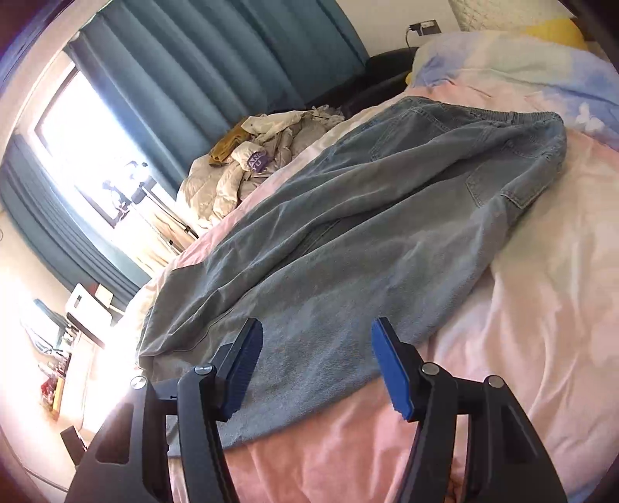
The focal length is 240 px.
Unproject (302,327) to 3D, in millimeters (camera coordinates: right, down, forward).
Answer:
(-16, 85, 291)

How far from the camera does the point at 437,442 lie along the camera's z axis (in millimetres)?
43

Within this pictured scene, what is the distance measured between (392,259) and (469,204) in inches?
5.70

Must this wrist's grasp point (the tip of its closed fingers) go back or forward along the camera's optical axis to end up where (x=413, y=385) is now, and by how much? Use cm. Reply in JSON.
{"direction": "back", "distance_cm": 6.2}

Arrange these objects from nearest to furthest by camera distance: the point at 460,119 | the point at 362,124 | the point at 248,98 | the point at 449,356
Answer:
the point at 449,356 → the point at 460,119 → the point at 362,124 → the point at 248,98

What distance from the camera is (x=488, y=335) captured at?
0.163m

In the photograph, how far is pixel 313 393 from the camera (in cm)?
22.3

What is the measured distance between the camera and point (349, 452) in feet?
0.559

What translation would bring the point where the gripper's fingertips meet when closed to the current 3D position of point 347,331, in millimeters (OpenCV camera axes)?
(35, 42, 123)

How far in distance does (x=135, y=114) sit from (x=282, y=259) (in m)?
1.527

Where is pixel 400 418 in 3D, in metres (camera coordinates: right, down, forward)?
(0.077, 0.143, 0.170)

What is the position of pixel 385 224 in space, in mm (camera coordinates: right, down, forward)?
(96, -48, 309)

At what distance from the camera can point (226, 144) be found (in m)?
1.030

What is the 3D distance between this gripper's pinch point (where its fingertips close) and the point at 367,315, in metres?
0.137

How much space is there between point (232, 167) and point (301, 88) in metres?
0.806

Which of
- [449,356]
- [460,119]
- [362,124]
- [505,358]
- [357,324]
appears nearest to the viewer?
[505,358]

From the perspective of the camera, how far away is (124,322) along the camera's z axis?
57.6cm

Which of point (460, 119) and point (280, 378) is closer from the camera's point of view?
point (280, 378)

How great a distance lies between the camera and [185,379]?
0.067 meters

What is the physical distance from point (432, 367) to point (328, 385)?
0.576 ft

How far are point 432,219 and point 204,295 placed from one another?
416 mm

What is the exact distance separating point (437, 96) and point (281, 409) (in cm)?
78.5

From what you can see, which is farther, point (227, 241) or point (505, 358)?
point (227, 241)

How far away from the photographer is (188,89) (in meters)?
1.039

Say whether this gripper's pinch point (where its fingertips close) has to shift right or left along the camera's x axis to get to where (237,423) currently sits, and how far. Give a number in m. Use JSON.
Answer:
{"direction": "left", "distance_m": 0.099}

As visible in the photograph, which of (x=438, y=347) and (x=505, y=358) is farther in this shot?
(x=438, y=347)

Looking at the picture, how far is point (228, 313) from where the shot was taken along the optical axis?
37.9 cm
